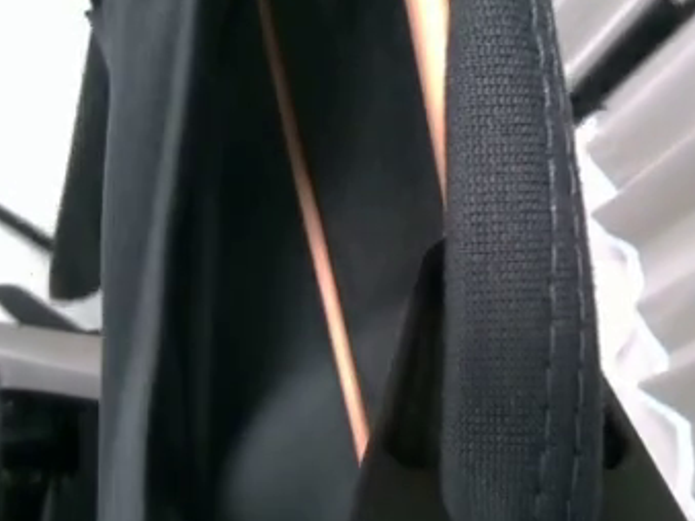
Check whether the distance from the camera to pixel (x=605, y=195) exceeds 2.4 metres. Reply YES or NO.
NO
Check whether the distance from the camera to pixel (x=630, y=50) exceeds 1 metre. Reply YES or NO.
NO
Check whether the distance from the camera to pixel (x=622, y=208) exceeds 0.62 metres. Reply YES or NO.
YES
Check whether the distance from the camera to pixel (x=622, y=109) exceeds 2.6 metres. Reply YES or NO.
NO
Check whether the distance from the camera to pixel (x=673, y=284) exceeds 3 metres. Reply YES or NO.
NO
